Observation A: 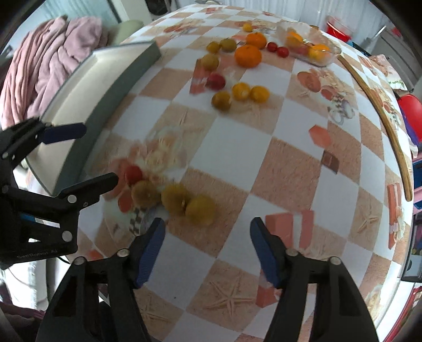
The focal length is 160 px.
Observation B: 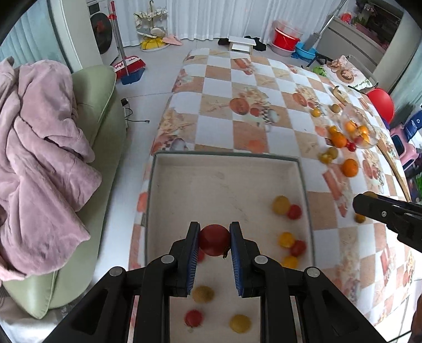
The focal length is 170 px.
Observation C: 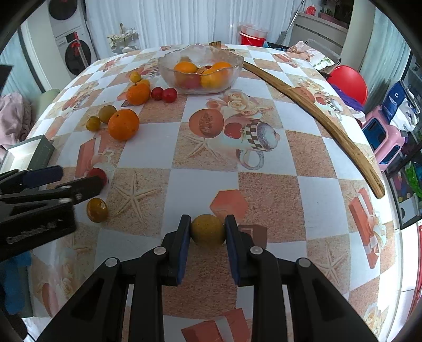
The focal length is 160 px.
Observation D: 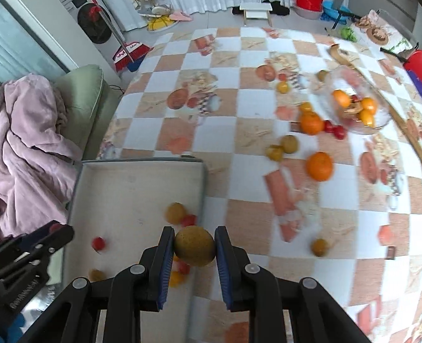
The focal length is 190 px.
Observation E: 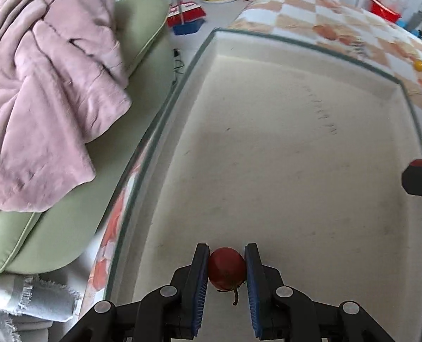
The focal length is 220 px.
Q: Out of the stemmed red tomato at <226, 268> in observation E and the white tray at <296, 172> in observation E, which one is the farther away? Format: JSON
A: {"result": "white tray"}
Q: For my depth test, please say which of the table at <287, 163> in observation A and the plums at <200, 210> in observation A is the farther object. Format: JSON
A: {"result": "table"}
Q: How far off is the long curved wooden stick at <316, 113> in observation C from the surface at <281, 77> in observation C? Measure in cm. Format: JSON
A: {"result_cm": 13.1}
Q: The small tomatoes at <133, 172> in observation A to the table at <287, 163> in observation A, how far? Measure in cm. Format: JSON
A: {"result_cm": 15.4}
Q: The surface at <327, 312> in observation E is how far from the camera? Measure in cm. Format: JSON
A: {"result_cm": 6.1}
